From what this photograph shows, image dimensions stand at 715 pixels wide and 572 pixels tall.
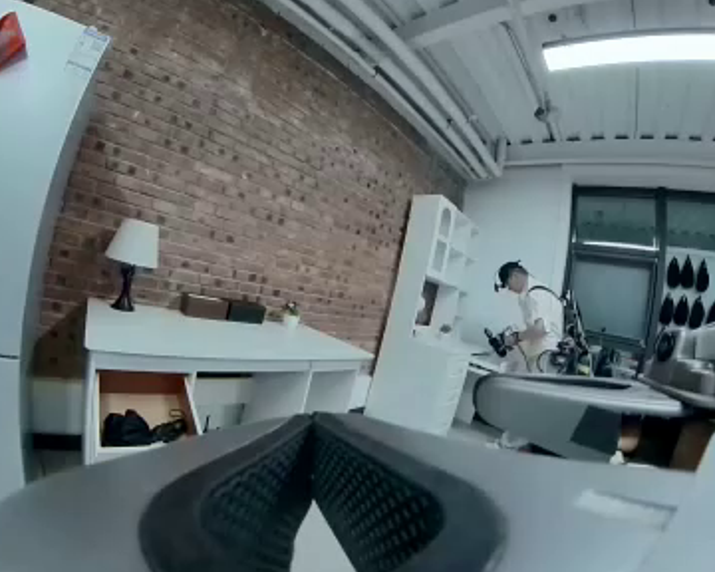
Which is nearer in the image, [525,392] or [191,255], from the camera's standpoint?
[525,392]

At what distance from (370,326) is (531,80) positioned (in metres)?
2.471

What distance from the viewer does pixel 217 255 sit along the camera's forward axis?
1.400 m

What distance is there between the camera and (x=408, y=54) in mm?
1601

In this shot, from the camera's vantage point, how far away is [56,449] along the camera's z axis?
2.936ft

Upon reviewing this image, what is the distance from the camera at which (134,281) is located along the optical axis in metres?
1.109

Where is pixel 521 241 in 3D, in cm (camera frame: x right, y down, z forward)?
(173.6, -45.3, 301.2)

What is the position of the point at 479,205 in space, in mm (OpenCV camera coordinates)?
(1414, -906, 3309)

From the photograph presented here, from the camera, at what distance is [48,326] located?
0.851m

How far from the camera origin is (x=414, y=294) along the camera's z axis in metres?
2.393

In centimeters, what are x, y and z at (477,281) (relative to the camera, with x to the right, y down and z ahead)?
(129.8, -4.7, 318.5)

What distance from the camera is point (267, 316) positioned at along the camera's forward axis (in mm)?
1688

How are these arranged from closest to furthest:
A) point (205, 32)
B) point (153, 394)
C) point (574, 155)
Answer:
point (153, 394) < point (205, 32) < point (574, 155)

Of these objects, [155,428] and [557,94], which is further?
[557,94]

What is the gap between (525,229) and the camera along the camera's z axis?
9.880 ft

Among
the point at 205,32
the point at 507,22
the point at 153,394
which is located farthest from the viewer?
the point at 507,22

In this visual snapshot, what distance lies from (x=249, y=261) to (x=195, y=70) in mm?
1027

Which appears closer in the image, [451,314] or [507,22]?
[507,22]

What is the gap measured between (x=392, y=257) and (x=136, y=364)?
2.077 metres

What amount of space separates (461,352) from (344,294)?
3.318 ft

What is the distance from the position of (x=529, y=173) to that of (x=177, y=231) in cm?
344.8

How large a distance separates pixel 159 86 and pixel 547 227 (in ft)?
11.278

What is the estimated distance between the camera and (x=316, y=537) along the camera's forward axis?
105.5cm
